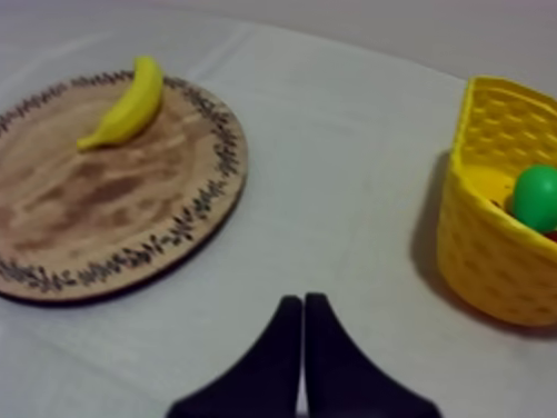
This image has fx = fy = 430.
(1) camera to the surface at (185,167) distance pls
Roughly is fine. Use a full sentence.
Solution: In camera coordinates, the surface at (185,167) has a depth of 381 millimeters.
(2) camera to the surface at (65,47) distance pls
Roughly is fine. Use a full sentence.
Solution: In camera coordinates, the surface at (65,47) has a depth of 539 millimeters.
(3) camera to the surface at (65,102) distance pls
Roughly is fine. Use a full sentence.
Solution: In camera coordinates, the surface at (65,102) has a depth of 437 millimeters.
